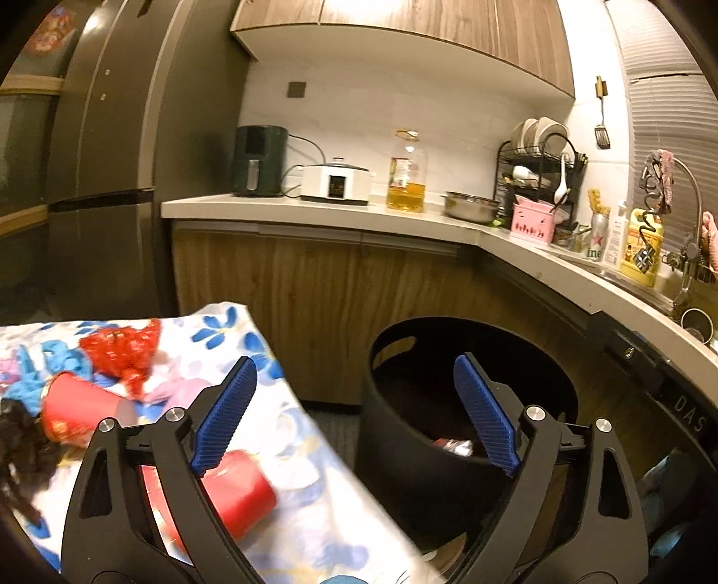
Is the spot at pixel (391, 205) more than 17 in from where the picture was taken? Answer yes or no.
Yes
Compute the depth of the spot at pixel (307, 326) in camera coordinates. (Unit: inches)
I'd estimate 33.2 in.
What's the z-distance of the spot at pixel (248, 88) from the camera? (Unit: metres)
Its depth is about 1.027 m.
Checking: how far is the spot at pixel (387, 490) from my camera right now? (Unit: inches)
The camera is 7.6 in from the spot at pixel (387, 490).
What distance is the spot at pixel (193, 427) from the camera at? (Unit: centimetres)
6.4 cm or so.
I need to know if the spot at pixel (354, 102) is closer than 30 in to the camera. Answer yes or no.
No
